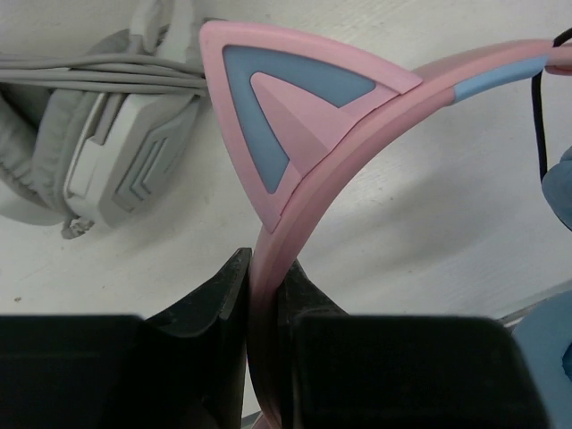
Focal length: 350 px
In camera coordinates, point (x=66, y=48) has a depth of 24.6 centimeters.
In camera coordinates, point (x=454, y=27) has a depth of 23.7 centimeters.
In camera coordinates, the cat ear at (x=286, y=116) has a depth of 8.7 centimeters.
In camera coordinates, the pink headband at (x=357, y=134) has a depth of 8.6 centimeters.
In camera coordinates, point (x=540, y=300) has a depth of 29.5 centimeters.
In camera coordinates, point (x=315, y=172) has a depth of 9.0 centimeters.
